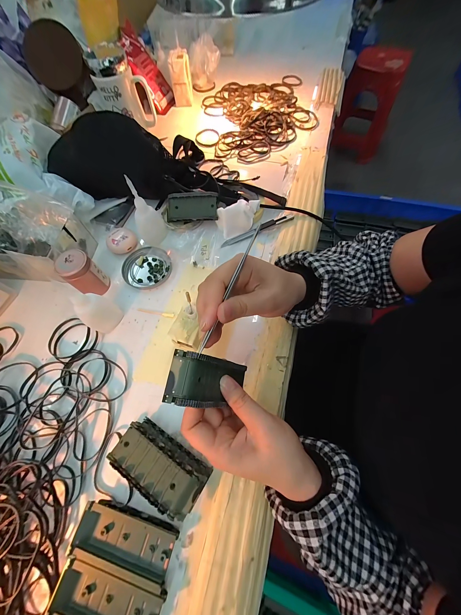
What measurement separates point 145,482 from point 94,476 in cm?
7.6

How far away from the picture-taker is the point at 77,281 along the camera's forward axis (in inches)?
12.25

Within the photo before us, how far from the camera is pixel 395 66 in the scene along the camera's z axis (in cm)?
128.3

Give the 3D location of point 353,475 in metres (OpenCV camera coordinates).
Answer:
(0.113, 0.154, 0.202)

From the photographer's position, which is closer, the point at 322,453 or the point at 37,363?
the point at 322,453

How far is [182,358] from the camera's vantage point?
7.37 inches

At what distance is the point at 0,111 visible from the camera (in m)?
0.337

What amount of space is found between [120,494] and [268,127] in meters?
0.694

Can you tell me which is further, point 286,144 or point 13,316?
point 286,144

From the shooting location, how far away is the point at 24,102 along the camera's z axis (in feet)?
1.155

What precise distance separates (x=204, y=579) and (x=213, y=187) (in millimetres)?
509

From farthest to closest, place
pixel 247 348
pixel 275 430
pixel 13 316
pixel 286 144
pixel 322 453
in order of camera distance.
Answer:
pixel 286 144, pixel 13 316, pixel 247 348, pixel 322 453, pixel 275 430

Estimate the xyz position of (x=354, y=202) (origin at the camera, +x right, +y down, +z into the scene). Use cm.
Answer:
(42.3, -36.0, 75.1)

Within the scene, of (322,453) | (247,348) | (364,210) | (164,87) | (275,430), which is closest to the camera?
(275,430)

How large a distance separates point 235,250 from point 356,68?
1.694 metres

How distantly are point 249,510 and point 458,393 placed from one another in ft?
1.186

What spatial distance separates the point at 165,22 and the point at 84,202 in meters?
0.605

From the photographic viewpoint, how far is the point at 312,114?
0.537 metres

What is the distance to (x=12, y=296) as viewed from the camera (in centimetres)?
34.9

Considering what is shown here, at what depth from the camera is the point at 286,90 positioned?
1.928 ft

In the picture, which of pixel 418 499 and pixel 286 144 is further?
pixel 286 144

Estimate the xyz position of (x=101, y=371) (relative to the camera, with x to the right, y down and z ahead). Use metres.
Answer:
(-0.174, 0.086, 0.296)

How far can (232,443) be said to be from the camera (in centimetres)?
19.3
